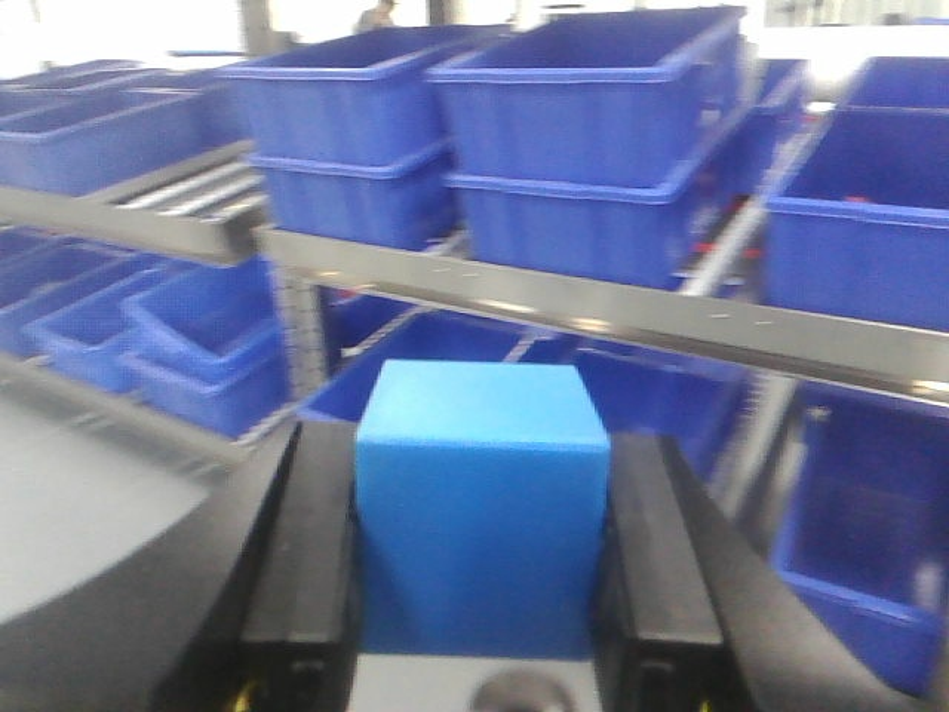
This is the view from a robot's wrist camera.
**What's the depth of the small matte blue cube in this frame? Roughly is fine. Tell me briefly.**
Approximately 0.09 m.

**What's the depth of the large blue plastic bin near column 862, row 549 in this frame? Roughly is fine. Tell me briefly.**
Approximately 1.60 m.

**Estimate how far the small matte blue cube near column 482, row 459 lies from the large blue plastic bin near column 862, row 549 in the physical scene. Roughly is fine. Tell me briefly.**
Estimated: 1.80 m.

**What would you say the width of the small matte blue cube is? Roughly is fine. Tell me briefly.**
Around 0.03 m, I'd say.

